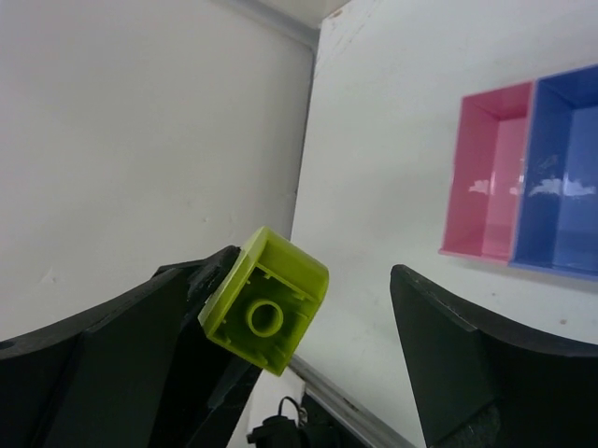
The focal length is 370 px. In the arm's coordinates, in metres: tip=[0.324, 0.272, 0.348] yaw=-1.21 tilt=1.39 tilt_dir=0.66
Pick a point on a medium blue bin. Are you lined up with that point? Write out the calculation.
Medium blue bin: pixel (557, 231)
Spot straight below the gripper: (287, 274)
Gap right in the picture ≈ -0.026 m (measured in the arm's xy plane; from this camera angle, the point appears right of the landing spot)
Gap up in the picture ≈ 0.081 m
Picture right, in the arm's axes = (cos(yaw), sin(yaw)) = (cos(-1.21), sin(-1.21)) = (0.353, -0.936)
Picture up, in the arm's axes = (-sin(yaw), cos(yaw)) = (0.936, 0.353)
Move = gap right × picture right + gap up × picture up = -0.026 × (0.353, -0.936) + 0.081 × (0.936, 0.353) = (0.067, 0.053) m
Goal = tip + move = (0.324, 0.272) + (0.067, 0.053) = (0.391, 0.325) m
Distance to move = √(0.067² + 0.053²) = 0.085 m
Lined up (within 0.02 m)? 0.085 ≥ 0.02, so no
